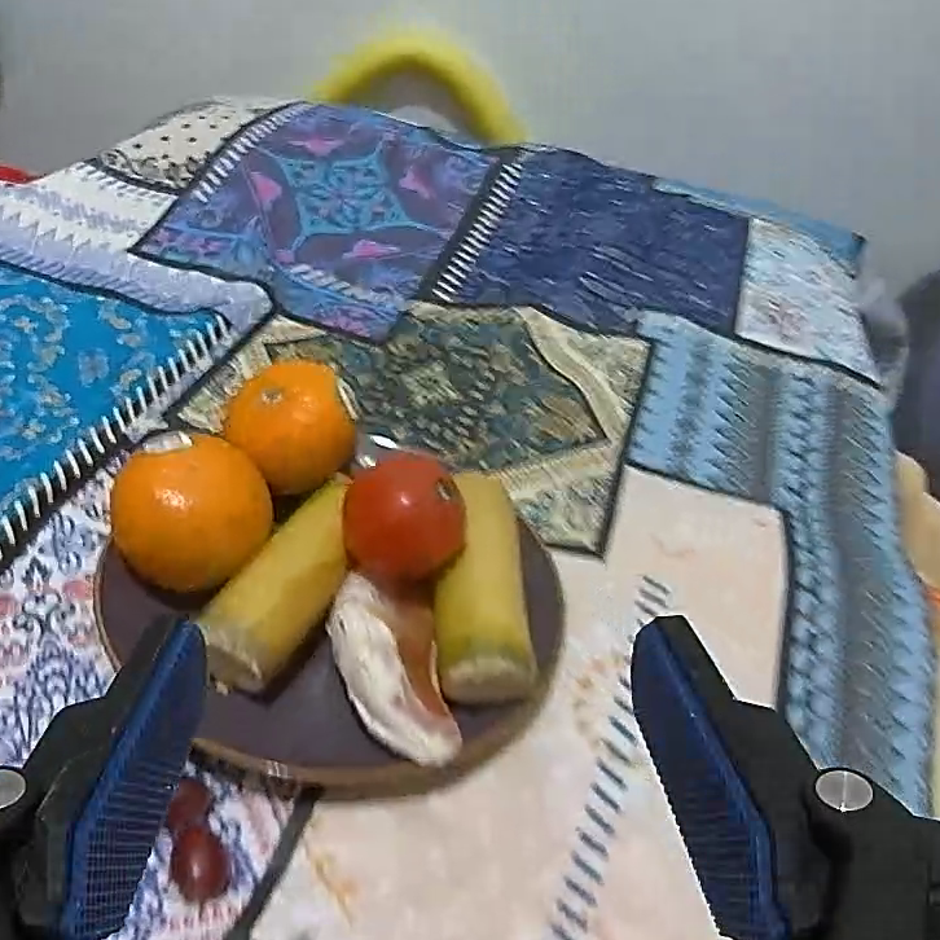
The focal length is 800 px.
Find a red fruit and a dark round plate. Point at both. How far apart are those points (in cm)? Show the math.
Red fruit: at (405, 515), depth ≈ 29.9 cm
Dark round plate: at (297, 732), depth ≈ 27.7 cm
Difference in the image plane ≈ 8.8 cm
Depth difference = 29.9 - 27.7 = 2.2 cm
Total distance = sqrt(difference in the image plane^2 + depth difference^2) = sqrt(8.8^2 + 2.2^2) = 9.1 cm
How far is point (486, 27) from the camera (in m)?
1.22
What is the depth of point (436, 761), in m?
0.26
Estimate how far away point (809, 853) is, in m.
0.06
